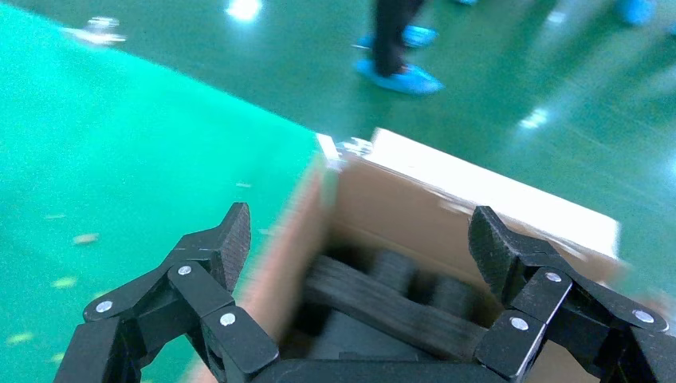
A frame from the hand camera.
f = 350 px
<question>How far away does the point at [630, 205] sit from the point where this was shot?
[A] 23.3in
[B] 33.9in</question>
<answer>A</answer>
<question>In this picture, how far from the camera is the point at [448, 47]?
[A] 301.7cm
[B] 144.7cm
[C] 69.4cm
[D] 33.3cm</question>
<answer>C</answer>
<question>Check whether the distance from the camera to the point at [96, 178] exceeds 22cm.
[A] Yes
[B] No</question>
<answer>A</answer>
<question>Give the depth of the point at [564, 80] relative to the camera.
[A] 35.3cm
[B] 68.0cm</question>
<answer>B</answer>
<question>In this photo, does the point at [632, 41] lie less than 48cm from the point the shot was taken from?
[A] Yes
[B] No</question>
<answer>B</answer>
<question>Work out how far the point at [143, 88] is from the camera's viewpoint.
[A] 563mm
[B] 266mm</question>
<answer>A</answer>
